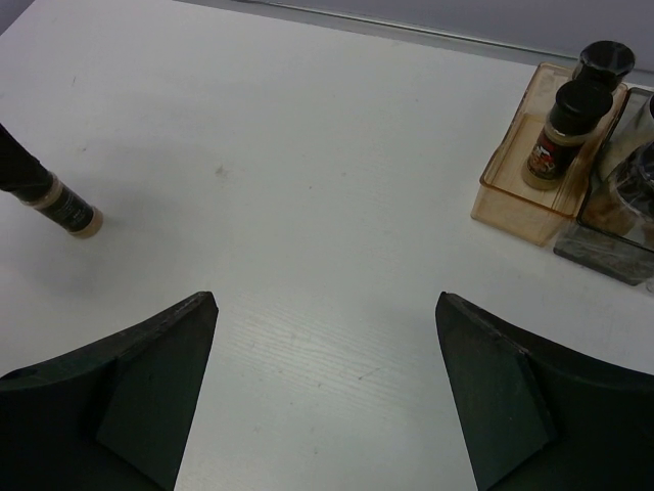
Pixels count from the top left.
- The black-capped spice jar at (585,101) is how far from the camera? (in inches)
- About 12.2 in
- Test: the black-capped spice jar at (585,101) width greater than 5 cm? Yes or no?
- No
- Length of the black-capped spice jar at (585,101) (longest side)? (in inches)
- About 4.2 in
